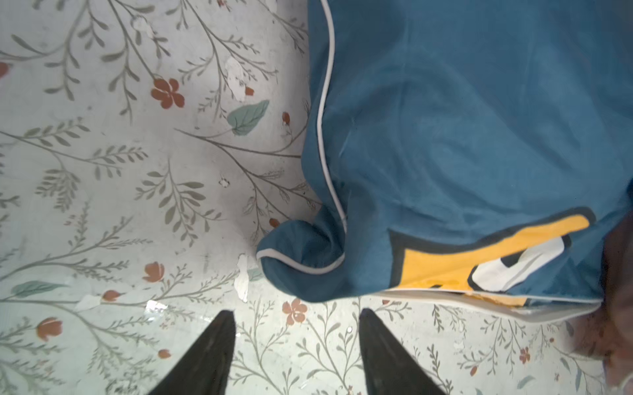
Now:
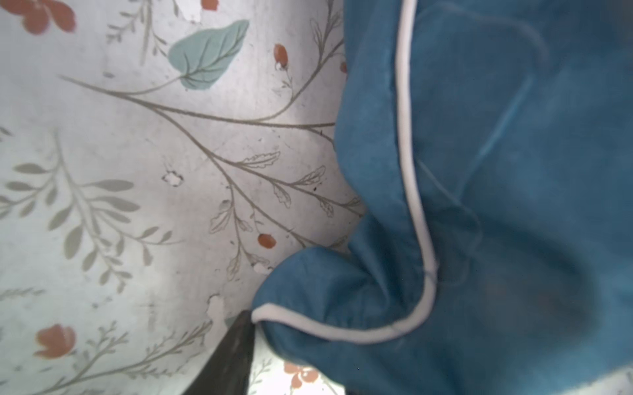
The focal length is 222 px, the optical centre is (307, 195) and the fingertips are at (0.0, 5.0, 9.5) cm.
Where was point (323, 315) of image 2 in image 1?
[301, 260]
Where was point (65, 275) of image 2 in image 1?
[163, 233]
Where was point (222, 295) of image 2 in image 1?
[246, 254]
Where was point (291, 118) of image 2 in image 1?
[291, 151]
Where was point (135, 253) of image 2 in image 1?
[200, 224]
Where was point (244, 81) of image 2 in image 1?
[265, 131]
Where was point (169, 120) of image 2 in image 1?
[225, 151]
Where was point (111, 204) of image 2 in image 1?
[190, 195]
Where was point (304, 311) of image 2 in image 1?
[290, 256]
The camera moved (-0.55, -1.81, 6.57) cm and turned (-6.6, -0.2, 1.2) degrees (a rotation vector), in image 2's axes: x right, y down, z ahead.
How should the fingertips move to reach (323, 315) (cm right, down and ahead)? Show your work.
In image 1: (301, 260)
Lens distortion: small
With the camera's turn undone = (301, 260) rotated by (6.6, 0.2, -1.2) degrees = (303, 233)
Shift in y = 233 - 315 = -82 px
Pixels from centre = 233 - 195 = 38 px
Depth = (focal length * move down - pixels from centre * move ahead) / shift = (222 * (-1.81) - 38 * 6.57) / (-82) = (-401.82 - 249.66) / (-82) = -651.48 / (-82) = 7.9 cm
Right of the camera: about 0.6 cm
Down from the camera: about 4.1 cm
From the fingertips = (right, down, depth) - fingertips = (0.6, 4.1, 7.9) - (0.0, 5.0, 9.5) = (0.6, -0.9, -1.6) cm
Between the fingers? maybe
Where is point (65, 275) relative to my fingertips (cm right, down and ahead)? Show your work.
In image 1: (163, 233)
Lens distortion: small
With the camera's turn undone = (163, 233) rotated by (6.6, 0.2, -1.2) degrees = (167, 210)
Shift in x = 167 - 65 = 102 px
Pixels from centre = 167 - 307 = -140 px
Depth = (focal length * move right - pixels from centre * move ahead) / shift = (222 * (-0.55) - (-140) * 6.57) / 102 = (-122.1 - (-919.8)) / 102 = 797.7 / 102 = 7.8 cm
Right of the camera = (x - centre x) * depth / focal length = (65 - 307) * 7.8 / 222 = -8.5 cm
Down from the camera = (y - centre y) * depth / focal length = (275 - 195) * 7.8 / 222 = 2.8 cm
From the fingertips = (right, down, depth) - fingertips = (-8.5, 2.8, 7.8) - (0.0, 5.0, 9.5) = (-8.5, -2.2, -1.7) cm
Between the fingers? no
